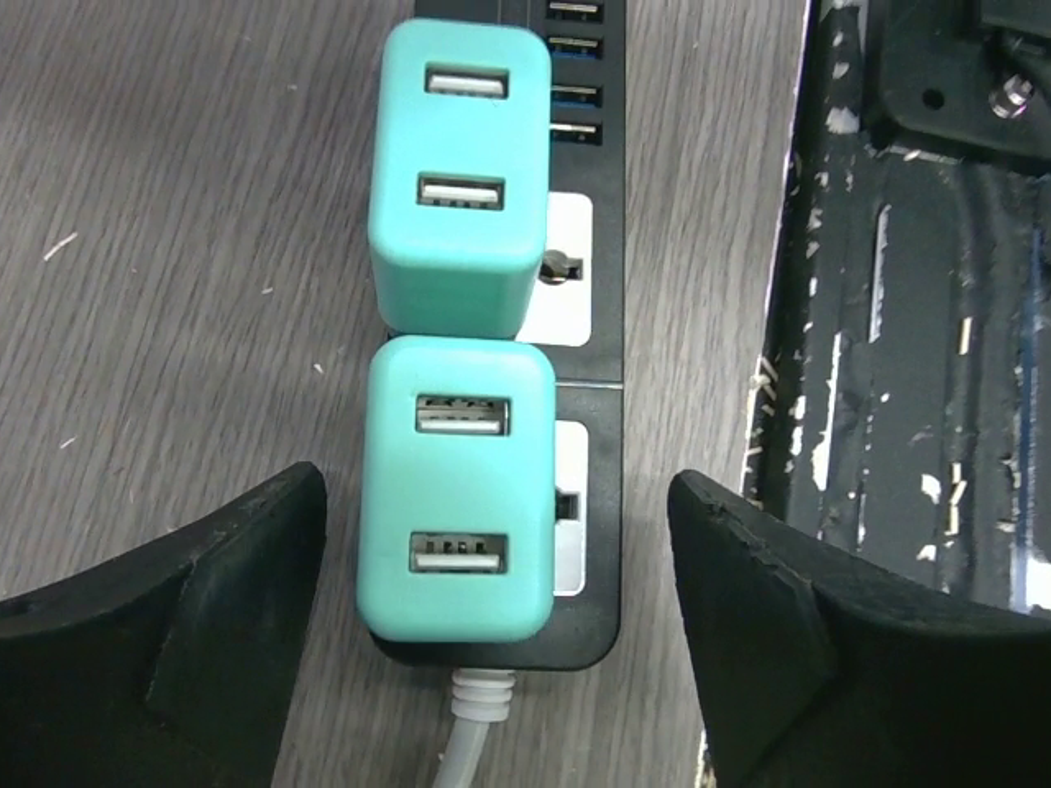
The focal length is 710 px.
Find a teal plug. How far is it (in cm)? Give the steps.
Position in the image: (457, 550)
Opposite edges: (454, 640), (462, 338)
Span in pixels = √((462 − 454)² + (640 − 338)²) = 302 px
Actual span ≈ 3.9 cm
Depth = focal length × actual span / span in pixels = 710 × 3.9 / 302 = 9.2 cm
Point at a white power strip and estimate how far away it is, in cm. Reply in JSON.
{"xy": [557, 311], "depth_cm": 14.5}
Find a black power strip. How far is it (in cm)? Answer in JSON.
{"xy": [582, 647], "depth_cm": 13.1}
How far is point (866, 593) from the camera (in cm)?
8.1
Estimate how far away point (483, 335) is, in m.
0.119
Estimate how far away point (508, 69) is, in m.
0.105
